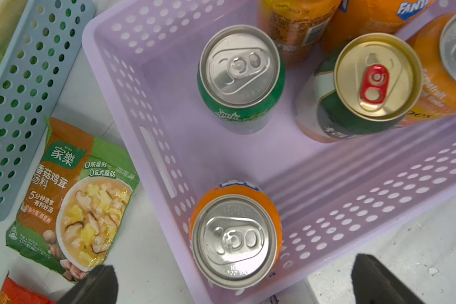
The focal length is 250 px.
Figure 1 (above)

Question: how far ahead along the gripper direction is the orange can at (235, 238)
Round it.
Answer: Looks like 5 cm.

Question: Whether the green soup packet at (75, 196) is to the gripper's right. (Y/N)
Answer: N

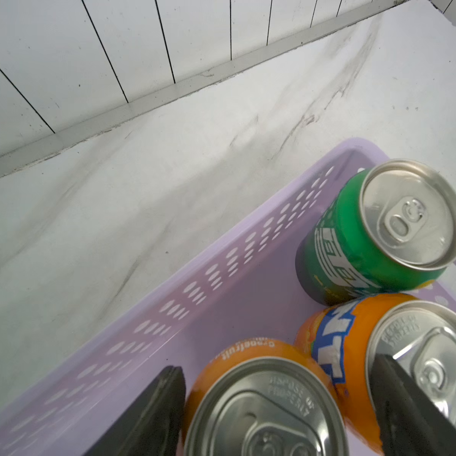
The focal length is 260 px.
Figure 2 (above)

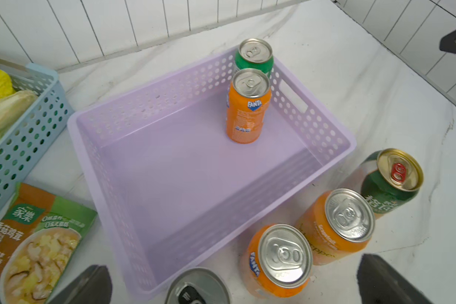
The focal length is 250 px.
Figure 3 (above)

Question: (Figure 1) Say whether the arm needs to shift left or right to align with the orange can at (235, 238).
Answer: right

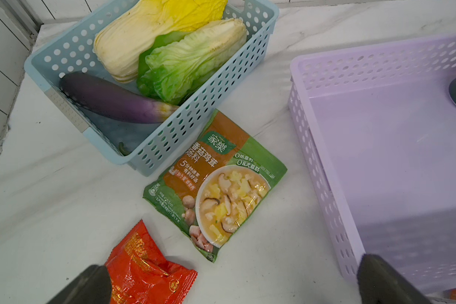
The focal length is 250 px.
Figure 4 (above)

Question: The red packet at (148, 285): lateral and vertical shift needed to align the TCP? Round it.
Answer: 8 cm left and 17 cm down should do it.

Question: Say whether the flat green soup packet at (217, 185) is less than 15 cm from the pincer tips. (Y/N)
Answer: N

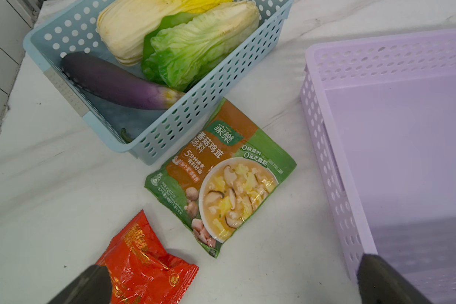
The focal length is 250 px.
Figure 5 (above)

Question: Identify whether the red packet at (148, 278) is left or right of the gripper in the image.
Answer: The answer is left.

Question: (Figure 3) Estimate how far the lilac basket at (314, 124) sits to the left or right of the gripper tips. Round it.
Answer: 15 cm right, more or less.

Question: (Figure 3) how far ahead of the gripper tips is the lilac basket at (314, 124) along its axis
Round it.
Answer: Around 30 cm forward.

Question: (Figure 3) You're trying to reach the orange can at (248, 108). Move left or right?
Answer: The orange can at (248, 108)? right.

